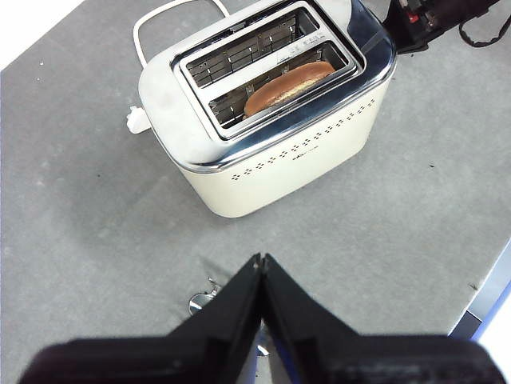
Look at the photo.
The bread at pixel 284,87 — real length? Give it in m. Roughly 0.095 m.
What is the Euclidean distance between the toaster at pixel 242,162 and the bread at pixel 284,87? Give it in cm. Roughly 7.9 cm.
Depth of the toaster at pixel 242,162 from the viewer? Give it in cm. Roughly 33.7 cm.
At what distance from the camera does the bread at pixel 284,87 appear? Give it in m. Roughly 0.336 m.
